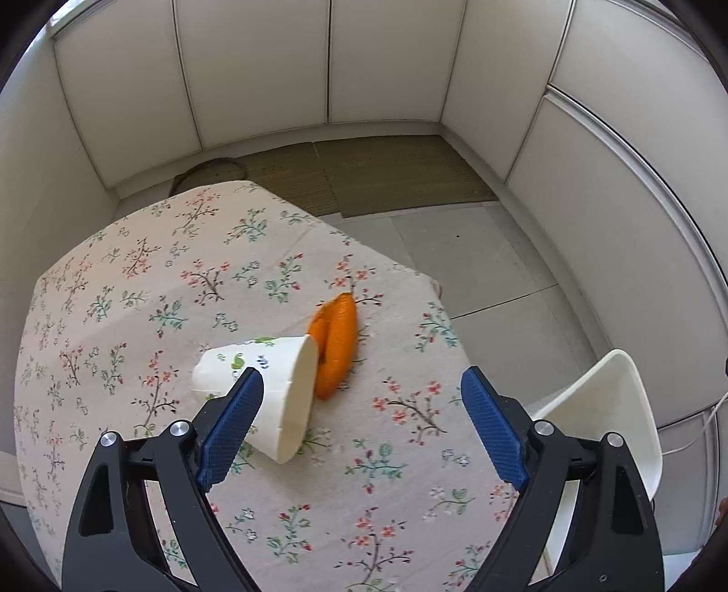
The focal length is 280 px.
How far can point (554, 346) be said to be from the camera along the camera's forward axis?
522 mm

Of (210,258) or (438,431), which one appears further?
(210,258)

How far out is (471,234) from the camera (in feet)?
2.192

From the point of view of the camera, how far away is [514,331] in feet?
1.763

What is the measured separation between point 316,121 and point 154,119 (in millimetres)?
509

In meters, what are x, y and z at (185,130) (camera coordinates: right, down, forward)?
(-0.524, -0.490, 0.591)

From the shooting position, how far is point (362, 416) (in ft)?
0.640

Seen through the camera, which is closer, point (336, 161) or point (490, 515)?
point (490, 515)

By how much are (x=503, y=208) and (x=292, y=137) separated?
2.284ft

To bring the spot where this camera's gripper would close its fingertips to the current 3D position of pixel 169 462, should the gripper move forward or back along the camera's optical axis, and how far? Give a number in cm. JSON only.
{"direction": "back", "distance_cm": 8.0}

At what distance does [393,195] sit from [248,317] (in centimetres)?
59.7

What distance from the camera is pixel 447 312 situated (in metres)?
0.551

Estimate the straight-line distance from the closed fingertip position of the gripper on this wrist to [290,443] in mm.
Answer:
81

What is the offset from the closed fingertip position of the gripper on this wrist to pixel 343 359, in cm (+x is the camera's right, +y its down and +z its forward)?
(-1.5, 1.1, 7.1)

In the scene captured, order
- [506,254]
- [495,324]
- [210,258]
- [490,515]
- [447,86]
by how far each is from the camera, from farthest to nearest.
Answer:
[447,86] > [506,254] > [495,324] > [210,258] > [490,515]

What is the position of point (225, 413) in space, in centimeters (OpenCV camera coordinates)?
(-4.5, 3.7, 7.8)

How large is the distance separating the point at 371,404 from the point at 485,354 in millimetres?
388

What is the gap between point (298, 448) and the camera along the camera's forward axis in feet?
0.562

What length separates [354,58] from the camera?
578 mm

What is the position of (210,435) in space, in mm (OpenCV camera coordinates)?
(-45, 40, 66)

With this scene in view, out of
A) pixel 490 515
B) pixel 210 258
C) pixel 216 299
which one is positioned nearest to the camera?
pixel 490 515

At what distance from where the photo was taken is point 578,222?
46.7 centimetres

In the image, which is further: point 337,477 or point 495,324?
point 495,324

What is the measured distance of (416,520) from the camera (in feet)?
0.509

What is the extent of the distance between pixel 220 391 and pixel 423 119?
3.286 feet

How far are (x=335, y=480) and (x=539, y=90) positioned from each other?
0.778 meters

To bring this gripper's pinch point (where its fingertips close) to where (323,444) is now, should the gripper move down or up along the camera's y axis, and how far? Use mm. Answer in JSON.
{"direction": "down", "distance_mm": 71}
